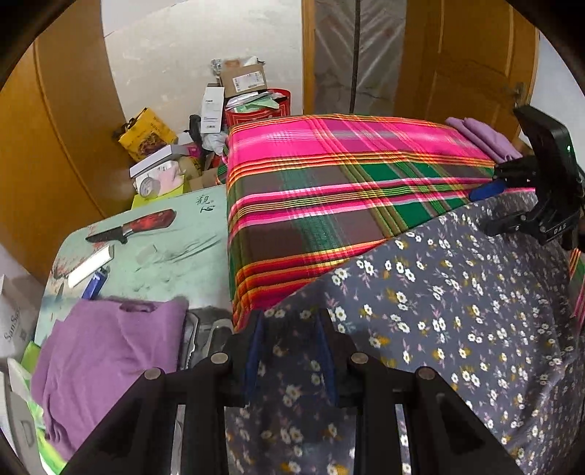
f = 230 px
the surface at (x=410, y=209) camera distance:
19 centimetres
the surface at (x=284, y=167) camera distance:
23 centimetres
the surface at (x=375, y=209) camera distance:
19 centimetres
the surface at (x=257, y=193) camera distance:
20 centimetres
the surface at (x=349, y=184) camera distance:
21 centimetres
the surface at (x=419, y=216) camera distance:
18 centimetres
